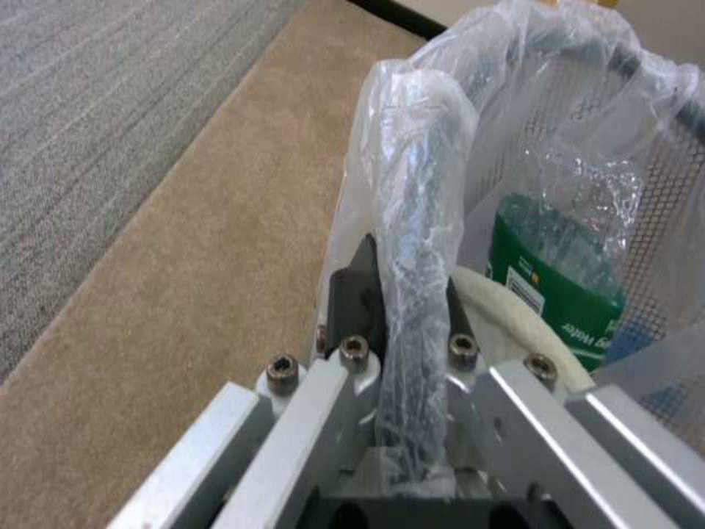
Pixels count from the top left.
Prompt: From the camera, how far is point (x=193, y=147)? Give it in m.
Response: Roughly 0.596m from the viewpoint.

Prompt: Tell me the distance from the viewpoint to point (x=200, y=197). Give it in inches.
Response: Point (x=200, y=197) sits about 21.6in away.

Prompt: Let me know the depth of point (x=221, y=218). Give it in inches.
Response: Roughly 21.1in from the viewpoint.

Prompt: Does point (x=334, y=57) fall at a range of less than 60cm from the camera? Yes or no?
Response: no

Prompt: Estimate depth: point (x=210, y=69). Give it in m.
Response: Estimated at 0.718m.

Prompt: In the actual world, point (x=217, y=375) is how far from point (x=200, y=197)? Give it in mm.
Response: Straight line: 229mm.

